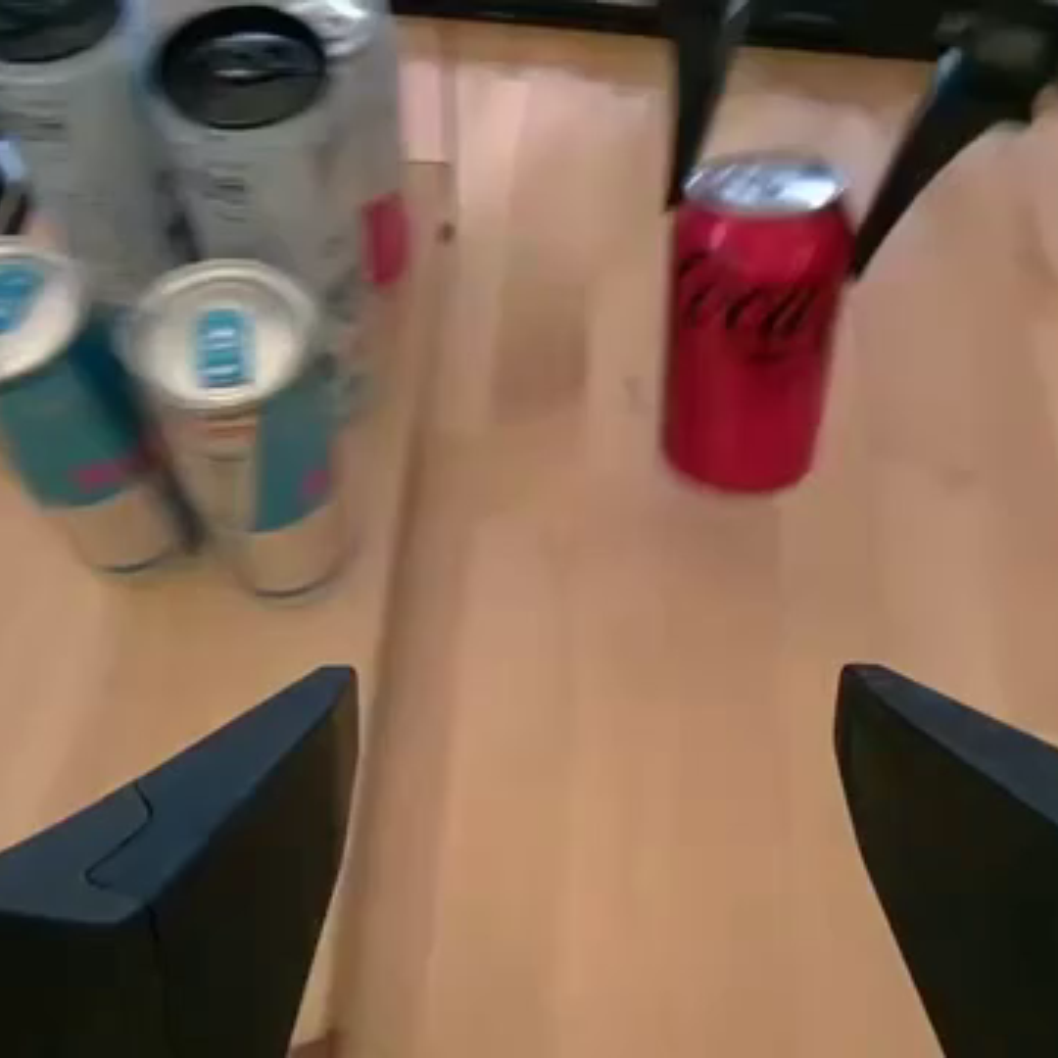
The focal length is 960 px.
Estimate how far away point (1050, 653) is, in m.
0.418
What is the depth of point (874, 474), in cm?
45.8
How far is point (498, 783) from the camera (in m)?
0.383
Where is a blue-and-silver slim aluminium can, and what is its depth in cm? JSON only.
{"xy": [10, 354], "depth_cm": 26.1}
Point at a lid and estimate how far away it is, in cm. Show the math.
Pixel: (218, 333)
Opposite edges: (127, 335), (312, 335)
Size in the image = 312 - 127 = 185 px
Physical size: about 5.1 cm
Distance = focal length * physical size / size in the image = 960 * 5.1 / 185 = 26.5 cm
